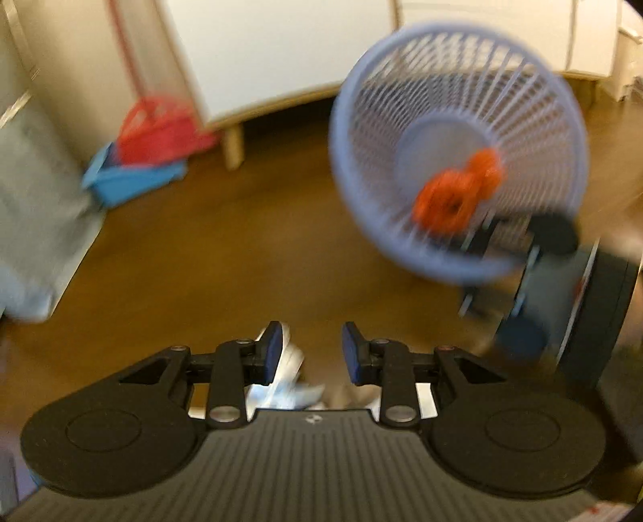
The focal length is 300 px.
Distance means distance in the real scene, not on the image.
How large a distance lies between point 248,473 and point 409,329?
0.298m

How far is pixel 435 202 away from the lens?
281 millimetres

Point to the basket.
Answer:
(458, 153)

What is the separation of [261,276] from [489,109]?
0.365m

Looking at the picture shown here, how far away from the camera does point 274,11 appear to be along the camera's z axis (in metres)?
0.334

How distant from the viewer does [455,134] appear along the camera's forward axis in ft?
1.081

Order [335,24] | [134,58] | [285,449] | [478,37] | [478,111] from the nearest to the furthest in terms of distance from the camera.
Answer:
[285,449]
[478,37]
[478,111]
[335,24]
[134,58]

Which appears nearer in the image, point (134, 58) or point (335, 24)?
point (335, 24)

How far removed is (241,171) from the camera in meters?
0.562

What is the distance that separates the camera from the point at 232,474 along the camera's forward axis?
4.1 centimetres

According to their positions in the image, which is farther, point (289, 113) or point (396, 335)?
point (289, 113)

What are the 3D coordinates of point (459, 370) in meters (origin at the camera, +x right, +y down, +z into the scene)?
(0.042, 0.033, 0.074)

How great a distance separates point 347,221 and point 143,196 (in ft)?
1.577

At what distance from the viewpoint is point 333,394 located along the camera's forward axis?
28.4 centimetres

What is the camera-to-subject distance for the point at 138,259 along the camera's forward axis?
1.532 ft

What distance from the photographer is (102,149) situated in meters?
0.611

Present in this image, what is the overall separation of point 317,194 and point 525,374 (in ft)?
1.298

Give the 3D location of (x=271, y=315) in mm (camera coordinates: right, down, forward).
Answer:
(-54, 70, 355)
